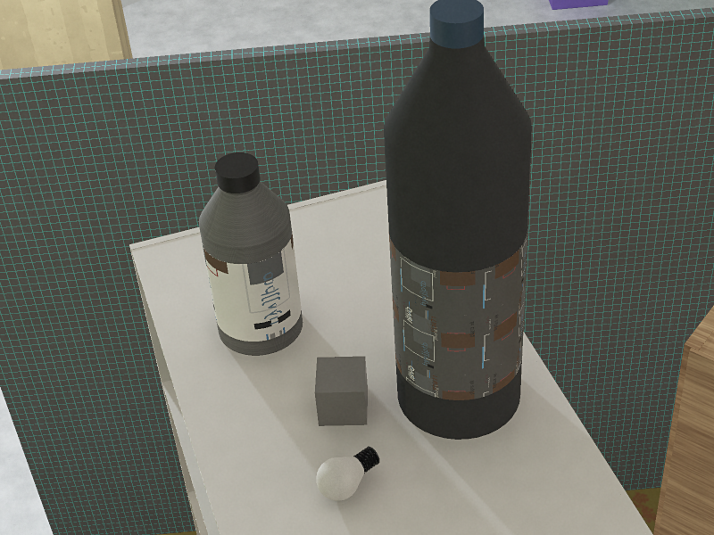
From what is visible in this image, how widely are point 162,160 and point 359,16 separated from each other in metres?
2.716

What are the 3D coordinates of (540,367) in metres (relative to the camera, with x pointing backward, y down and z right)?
(-0.913, 0.073, 0.134)

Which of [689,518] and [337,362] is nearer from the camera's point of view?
[337,362]

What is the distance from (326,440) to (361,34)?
128.63 inches

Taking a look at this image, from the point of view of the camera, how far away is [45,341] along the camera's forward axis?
1.672 metres

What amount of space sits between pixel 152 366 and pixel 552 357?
0.557 m

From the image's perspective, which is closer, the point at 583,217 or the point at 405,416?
the point at 405,416

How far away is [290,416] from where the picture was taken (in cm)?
89.1

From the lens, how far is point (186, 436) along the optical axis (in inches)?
43.13

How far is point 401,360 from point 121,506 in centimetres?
116.6

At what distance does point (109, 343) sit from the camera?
5.521 feet

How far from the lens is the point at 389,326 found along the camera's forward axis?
0.954 meters

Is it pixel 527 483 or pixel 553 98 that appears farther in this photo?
pixel 553 98

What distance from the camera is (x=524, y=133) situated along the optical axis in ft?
2.391

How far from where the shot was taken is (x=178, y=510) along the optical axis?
1.925 m

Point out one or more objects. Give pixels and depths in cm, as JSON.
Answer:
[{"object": "bottle", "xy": [458, 231], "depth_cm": 74.3}]

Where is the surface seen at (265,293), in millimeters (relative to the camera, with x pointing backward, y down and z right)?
(-900, 19, -66)

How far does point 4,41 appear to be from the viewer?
8.812 feet
